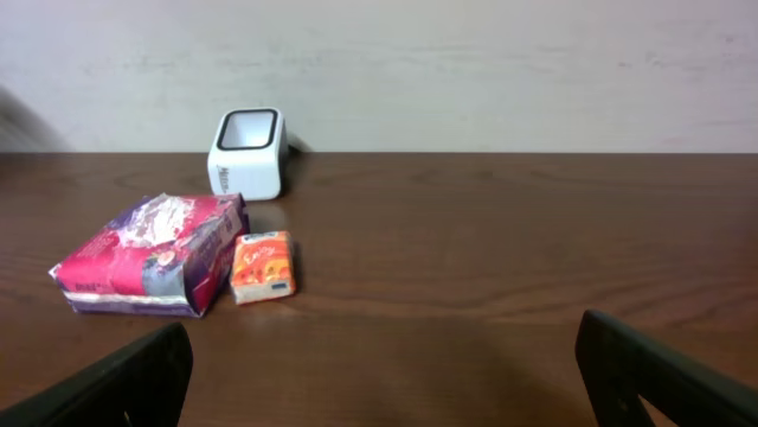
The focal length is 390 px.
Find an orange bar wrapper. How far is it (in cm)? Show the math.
Location: (262, 279)
Edges: (232, 270), (291, 265)
Size in pixels = sqrt((291 - 232)**2 + (270 - 265)**2) = 59 px
Physical size ~ 5.1 cm
Depth = focal length * physical size / size in pixels = 390 * 5.1 / 59 = 33.7 cm
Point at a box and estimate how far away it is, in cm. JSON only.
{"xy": [148, 268], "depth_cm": 29.8}
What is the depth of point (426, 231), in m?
0.422
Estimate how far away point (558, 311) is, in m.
0.317
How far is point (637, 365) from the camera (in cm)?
7.2
